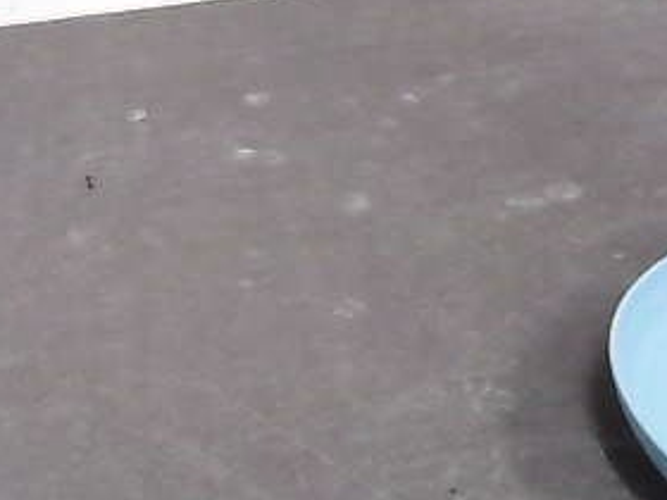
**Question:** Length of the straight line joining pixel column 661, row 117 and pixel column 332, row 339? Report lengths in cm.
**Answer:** 24.2 cm.

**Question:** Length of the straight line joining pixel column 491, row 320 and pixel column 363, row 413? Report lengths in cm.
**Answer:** 7.1 cm.

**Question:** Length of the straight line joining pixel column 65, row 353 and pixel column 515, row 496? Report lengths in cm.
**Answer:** 16.6 cm.

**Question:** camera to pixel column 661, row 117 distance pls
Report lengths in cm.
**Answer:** 54.6 cm.

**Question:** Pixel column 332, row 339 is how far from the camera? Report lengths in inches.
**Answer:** 15.1 in.

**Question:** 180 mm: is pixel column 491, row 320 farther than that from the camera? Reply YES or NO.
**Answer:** YES.

